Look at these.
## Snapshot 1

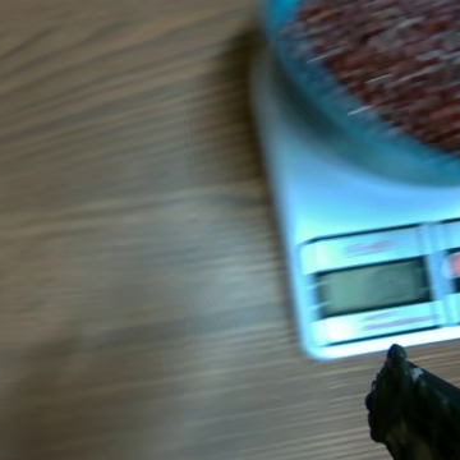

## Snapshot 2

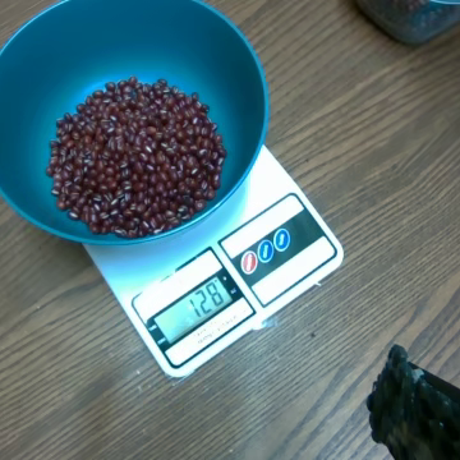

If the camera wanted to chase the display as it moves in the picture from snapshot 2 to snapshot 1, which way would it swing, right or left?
right
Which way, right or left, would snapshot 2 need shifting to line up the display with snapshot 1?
right
